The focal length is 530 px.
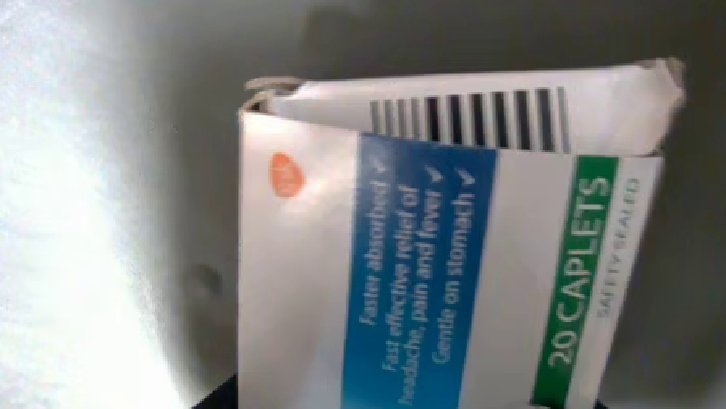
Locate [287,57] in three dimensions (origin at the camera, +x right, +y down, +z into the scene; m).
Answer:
(-0.011, -0.022, 0.080)

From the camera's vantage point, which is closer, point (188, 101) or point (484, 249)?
point (484, 249)

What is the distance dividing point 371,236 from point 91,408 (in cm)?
7.2

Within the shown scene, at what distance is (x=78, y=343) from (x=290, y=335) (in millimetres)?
50

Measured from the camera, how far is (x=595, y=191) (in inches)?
2.24

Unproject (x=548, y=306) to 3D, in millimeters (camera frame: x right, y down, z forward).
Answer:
(22, 12, 61)

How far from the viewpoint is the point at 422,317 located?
0.063 metres

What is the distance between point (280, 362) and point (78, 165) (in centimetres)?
4.7

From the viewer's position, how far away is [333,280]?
0.064 metres

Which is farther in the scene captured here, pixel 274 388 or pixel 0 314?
pixel 0 314

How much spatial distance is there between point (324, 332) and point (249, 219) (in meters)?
0.017

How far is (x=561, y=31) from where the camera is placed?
0.075 meters

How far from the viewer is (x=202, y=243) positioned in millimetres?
89

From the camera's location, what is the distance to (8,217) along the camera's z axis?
90 mm

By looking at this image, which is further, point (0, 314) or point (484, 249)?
point (0, 314)

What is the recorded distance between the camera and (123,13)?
80 millimetres

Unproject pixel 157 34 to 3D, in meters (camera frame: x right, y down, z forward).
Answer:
(-0.030, -0.025, 0.080)

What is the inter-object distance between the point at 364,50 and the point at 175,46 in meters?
0.028

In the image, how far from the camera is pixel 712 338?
0.276 ft

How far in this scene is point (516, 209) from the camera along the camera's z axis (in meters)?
0.058

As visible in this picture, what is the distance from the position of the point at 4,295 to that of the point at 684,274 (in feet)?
0.378
